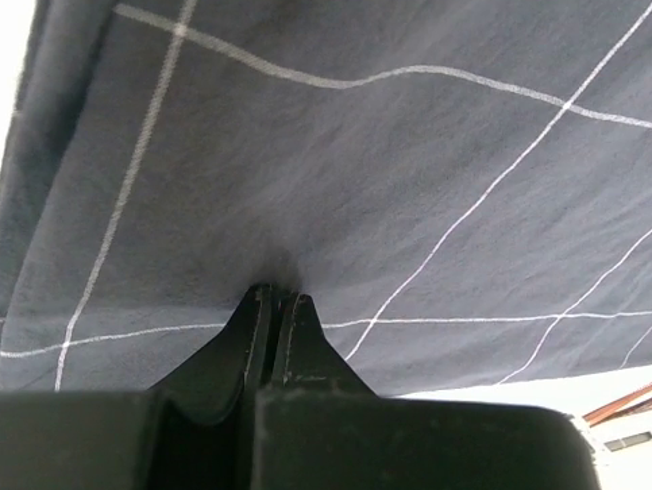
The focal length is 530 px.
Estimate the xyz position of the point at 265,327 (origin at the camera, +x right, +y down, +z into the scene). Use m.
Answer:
(-0.013, 0.018, 0.113)

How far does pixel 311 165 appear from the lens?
11.3cm

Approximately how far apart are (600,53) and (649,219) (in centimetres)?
9.3

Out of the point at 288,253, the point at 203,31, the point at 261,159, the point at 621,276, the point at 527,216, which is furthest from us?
the point at 621,276

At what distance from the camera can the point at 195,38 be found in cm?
8.3

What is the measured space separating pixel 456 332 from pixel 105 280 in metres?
0.134

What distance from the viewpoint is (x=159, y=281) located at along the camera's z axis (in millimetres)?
119

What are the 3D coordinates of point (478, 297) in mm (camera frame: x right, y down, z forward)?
(53, 18, 188)

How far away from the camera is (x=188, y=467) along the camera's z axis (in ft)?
0.155

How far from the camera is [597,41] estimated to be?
11.8 cm

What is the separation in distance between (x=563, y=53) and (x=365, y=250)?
6.5 centimetres

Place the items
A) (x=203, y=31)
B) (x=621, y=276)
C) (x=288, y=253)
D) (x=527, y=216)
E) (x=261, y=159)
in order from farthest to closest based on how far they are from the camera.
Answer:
(x=621, y=276) > (x=527, y=216) > (x=288, y=253) > (x=261, y=159) > (x=203, y=31)

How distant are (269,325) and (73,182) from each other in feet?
0.160

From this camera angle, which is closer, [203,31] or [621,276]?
[203,31]

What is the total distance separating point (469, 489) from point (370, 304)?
5.27 inches

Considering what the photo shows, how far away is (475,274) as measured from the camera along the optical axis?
175mm

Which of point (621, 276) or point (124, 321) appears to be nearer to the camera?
point (124, 321)

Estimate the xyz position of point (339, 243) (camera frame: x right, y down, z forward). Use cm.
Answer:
(0.3, 0.0, 13.7)

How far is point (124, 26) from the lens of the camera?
77 millimetres

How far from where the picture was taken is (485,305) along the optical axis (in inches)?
7.67

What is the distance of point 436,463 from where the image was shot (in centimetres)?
3.2

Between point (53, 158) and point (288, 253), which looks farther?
point (288, 253)
